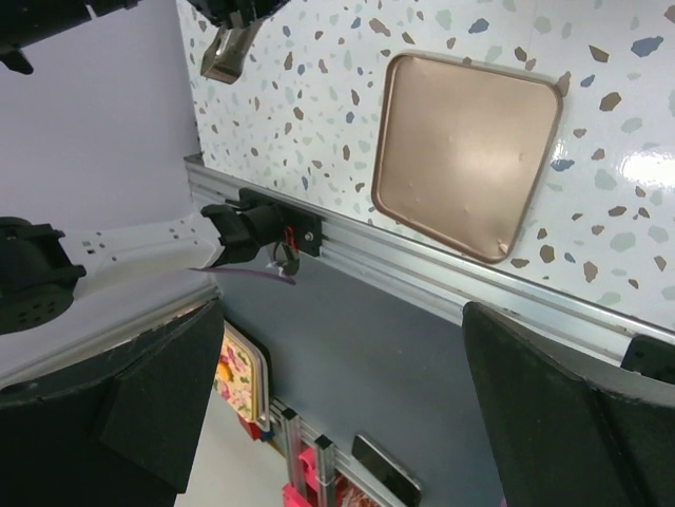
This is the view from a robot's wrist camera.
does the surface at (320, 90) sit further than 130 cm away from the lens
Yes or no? No
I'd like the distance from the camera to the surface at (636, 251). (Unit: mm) 354 mm
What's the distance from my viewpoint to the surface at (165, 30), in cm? 73.0 cm
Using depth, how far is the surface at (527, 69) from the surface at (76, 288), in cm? 47.4 cm
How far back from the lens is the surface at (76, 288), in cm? 41.1 cm
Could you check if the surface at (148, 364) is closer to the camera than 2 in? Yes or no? No
